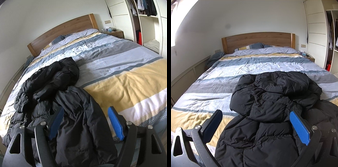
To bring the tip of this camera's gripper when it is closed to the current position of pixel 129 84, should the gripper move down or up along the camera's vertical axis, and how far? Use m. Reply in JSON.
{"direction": "up", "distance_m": 0.039}

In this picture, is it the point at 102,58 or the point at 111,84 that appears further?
the point at 102,58

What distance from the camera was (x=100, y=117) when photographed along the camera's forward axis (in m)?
0.19

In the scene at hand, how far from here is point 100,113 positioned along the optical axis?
7.98 inches

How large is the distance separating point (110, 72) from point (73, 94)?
215 millimetres

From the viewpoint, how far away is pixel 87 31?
1372 millimetres

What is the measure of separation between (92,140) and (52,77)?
1.083 ft

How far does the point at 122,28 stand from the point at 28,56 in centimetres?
260.2

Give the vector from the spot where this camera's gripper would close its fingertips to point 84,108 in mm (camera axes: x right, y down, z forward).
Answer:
(-2, 38, 111)

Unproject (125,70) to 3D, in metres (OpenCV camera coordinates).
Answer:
(0.210, -0.067, 0.349)

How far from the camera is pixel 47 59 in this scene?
3.484 ft

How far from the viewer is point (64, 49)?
1107 mm

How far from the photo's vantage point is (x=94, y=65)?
45.7 cm

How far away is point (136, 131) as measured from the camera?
0.05 m

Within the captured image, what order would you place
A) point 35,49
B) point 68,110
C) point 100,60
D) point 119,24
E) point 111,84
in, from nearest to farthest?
point 68,110 < point 111,84 < point 100,60 < point 119,24 < point 35,49

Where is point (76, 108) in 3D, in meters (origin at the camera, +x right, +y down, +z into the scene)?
(-0.022, 0.080, 0.247)

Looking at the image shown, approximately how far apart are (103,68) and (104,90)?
0.15 metres

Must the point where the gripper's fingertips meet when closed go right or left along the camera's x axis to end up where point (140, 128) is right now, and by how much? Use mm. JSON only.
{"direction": "right", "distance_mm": 58}

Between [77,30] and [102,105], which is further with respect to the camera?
[77,30]

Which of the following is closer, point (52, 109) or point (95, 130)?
point (95, 130)

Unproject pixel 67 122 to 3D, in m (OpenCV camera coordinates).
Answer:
(-0.048, 0.115, 0.213)

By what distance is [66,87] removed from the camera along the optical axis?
1.174 ft

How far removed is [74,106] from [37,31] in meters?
2.17

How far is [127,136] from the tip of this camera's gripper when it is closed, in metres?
0.09

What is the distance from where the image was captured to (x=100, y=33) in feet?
3.64

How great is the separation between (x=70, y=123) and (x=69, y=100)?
3.48 inches

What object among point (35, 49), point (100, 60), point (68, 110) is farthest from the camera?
point (35, 49)
